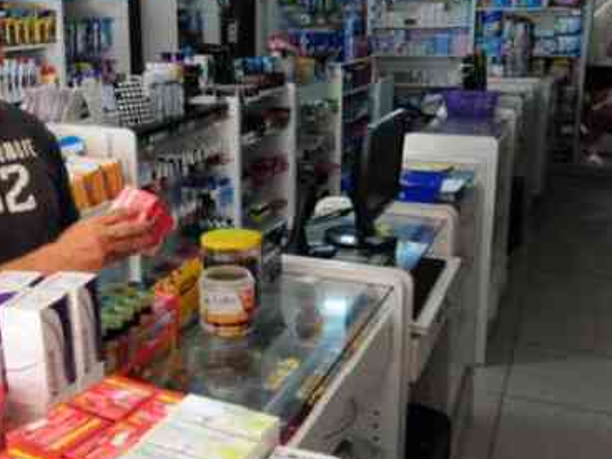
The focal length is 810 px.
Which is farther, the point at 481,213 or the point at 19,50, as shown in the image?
the point at 19,50

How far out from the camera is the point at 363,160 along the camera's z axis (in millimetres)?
2813

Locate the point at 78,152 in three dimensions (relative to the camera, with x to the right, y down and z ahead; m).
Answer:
(-1.13, -0.38, 3.89)

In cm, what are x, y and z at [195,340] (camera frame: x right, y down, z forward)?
(-25, 25, 178)

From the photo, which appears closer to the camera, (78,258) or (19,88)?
(78,258)

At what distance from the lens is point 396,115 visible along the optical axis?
324 cm

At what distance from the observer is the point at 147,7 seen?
7519 mm

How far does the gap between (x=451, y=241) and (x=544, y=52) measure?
759cm

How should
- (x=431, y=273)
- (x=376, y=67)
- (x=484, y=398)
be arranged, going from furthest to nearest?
(x=376, y=67)
(x=484, y=398)
(x=431, y=273)

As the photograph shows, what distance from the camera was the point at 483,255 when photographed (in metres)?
4.55

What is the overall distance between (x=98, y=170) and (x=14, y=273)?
251 cm

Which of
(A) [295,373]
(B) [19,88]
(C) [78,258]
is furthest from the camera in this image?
(B) [19,88]

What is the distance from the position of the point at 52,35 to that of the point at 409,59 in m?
6.29

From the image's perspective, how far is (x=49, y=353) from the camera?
1.07m

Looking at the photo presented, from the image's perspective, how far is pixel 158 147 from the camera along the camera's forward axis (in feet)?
16.2

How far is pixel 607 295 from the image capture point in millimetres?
5856

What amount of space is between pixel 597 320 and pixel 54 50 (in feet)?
13.6

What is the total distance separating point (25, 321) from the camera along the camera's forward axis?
102cm

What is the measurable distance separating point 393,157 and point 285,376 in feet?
5.53

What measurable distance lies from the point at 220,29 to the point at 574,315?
4.54 meters

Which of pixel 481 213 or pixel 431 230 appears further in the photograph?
pixel 481 213

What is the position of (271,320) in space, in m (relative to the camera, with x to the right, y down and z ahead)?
(-0.09, 0.22, 1.98)

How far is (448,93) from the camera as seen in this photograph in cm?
588
